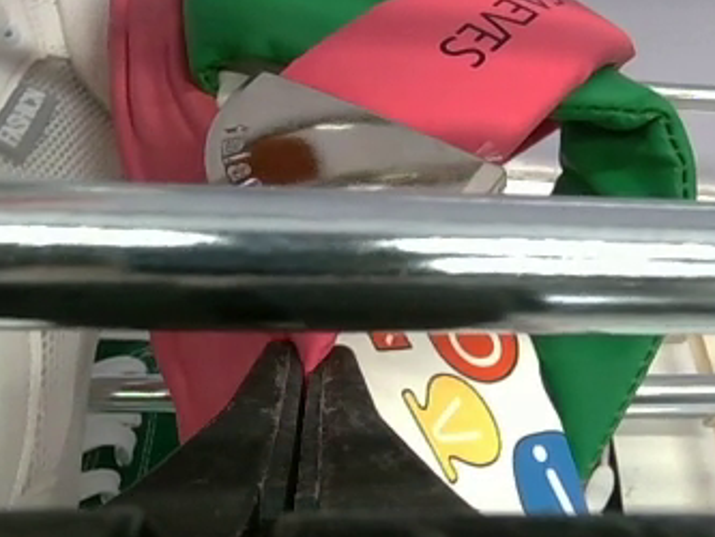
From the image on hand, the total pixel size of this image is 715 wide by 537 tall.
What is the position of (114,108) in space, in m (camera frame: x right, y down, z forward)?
(-0.056, -0.037, 0.194)

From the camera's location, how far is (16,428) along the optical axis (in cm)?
14.3

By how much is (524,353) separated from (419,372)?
25mm

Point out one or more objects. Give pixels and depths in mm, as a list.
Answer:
- chrome rod (512, 258): 57 mm

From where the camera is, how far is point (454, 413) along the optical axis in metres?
0.165

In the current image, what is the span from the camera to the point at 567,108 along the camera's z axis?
15.5 cm

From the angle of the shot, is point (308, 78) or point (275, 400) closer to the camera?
point (275, 400)

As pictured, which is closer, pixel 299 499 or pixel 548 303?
pixel 548 303

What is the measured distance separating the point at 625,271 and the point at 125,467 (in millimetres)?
274

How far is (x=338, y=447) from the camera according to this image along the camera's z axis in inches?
3.72

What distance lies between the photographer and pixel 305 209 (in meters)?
0.056

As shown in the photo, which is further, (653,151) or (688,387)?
(688,387)

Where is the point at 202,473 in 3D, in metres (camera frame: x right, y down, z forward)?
(-0.016, 0.021, 0.087)

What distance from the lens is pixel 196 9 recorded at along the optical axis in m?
0.172

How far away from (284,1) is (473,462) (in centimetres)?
9.9

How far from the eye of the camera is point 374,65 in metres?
0.140

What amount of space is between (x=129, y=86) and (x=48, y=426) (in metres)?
0.078

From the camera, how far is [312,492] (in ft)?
0.266
